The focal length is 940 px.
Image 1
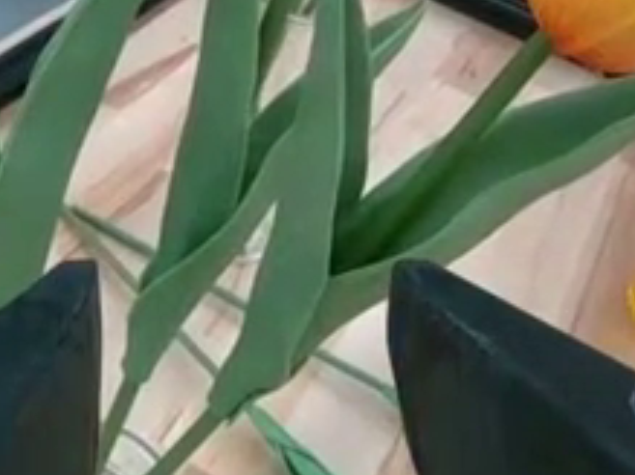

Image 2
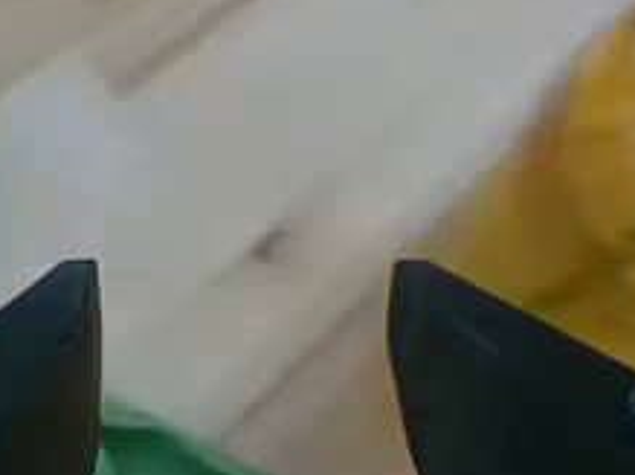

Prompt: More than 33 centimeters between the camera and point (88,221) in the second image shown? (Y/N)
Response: N

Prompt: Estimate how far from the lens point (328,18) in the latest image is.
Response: I'd estimate 25.9 centimeters.

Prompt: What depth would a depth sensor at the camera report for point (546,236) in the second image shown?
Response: Looks like 16.3 centimeters.

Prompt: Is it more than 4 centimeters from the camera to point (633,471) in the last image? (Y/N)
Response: Y

